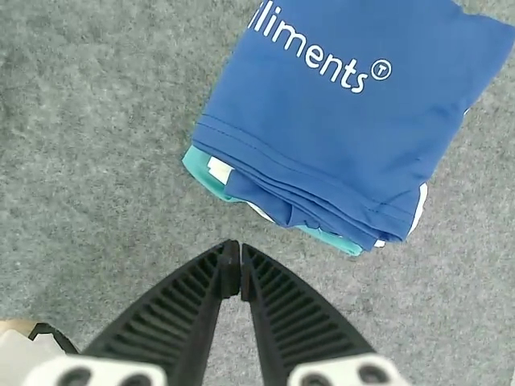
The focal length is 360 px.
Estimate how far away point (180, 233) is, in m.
0.27
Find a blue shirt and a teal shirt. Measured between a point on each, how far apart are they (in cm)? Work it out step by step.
Blue shirt: pixel (355, 120), depth: about 23.0 cm
Teal shirt: pixel (198, 163), depth: about 24.4 cm
Gap in the image plane: about 10.5 cm
Depth gap = 24.4 - 23.0 = 1.4 cm
Total distance = sqrt(gap in the image plane^2 + depth gap^2) = sqrt(10.5^2 + 1.4^2) = 10.6 cm
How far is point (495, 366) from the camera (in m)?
0.39
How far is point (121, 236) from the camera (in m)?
0.26
